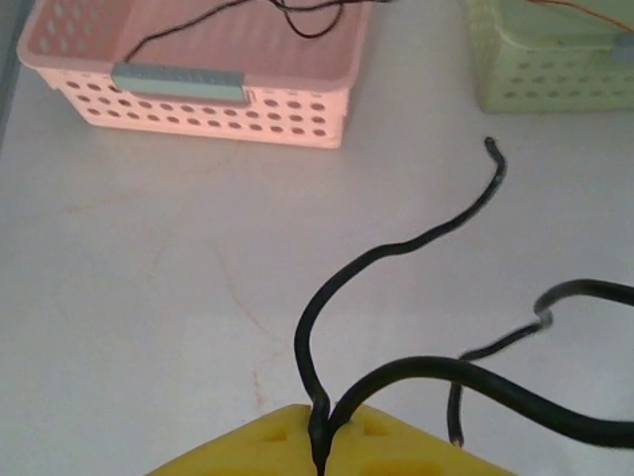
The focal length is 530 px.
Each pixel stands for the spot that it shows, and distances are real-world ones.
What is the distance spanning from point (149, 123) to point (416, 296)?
222mm

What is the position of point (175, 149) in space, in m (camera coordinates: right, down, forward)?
(-0.103, -0.065, 0.381)

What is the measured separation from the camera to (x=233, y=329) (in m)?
0.328

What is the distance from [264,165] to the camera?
0.373 meters

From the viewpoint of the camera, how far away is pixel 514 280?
0.332 meters

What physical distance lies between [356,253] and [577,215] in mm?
148

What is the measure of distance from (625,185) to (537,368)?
0.144 meters

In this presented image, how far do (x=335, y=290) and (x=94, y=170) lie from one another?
0.644 ft

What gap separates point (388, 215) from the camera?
0.353 metres

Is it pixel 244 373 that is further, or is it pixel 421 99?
pixel 421 99

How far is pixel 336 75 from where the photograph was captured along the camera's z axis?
39.4cm

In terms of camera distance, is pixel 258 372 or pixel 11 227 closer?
pixel 258 372

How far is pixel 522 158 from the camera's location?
36.5 cm

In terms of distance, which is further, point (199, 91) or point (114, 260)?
point (114, 260)

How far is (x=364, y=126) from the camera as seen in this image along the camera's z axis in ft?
1.244

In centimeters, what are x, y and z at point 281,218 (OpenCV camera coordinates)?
(-2.4, -1.3, 35.6)

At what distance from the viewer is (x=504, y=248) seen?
13.39 inches

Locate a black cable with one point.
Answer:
(408, 245)
